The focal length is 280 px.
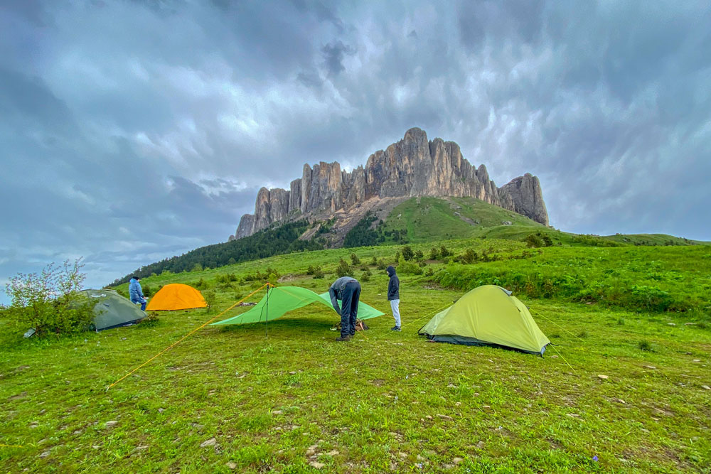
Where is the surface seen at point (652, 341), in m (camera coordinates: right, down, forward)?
(9.72, 3.42, 9.32)

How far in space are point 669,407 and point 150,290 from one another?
35.8 m

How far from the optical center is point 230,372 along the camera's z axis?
275 inches

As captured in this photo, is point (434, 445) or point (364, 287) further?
point (364, 287)

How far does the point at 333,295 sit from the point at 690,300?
15.6 metres

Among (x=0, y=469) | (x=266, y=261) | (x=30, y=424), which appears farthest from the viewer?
(x=266, y=261)

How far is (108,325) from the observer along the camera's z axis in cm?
1244

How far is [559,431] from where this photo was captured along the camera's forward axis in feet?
14.0

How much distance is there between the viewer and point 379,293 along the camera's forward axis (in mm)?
22234

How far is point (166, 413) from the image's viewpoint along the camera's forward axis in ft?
16.3

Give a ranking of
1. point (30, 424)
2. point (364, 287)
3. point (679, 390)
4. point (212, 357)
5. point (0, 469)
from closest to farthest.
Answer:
point (0, 469)
point (30, 424)
point (679, 390)
point (212, 357)
point (364, 287)

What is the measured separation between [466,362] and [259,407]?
519 cm

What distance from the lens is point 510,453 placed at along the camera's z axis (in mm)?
3738

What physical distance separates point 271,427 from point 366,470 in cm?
176

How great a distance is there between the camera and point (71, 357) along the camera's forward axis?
8.58 metres

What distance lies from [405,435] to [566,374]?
4.90 metres

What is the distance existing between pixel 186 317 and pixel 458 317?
45.9 ft

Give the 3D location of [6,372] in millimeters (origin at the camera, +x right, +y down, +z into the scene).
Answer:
(-8970, 3486, 7305)

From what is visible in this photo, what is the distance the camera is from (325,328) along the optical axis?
1171cm

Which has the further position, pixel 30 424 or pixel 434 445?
pixel 30 424

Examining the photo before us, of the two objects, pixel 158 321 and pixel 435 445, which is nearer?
pixel 435 445

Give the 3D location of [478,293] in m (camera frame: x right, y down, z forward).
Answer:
(4.06, 1.86, 9.42)

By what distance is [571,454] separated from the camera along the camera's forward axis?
12.2ft
